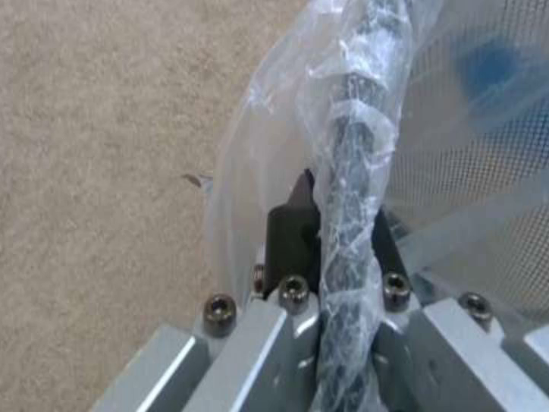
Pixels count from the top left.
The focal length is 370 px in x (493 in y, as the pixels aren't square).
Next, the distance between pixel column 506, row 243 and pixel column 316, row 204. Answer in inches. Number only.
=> 7.2
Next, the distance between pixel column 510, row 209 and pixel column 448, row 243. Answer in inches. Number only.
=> 1.7
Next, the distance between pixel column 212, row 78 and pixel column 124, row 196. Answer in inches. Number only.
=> 5.2
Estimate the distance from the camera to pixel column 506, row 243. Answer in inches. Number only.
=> 9.3
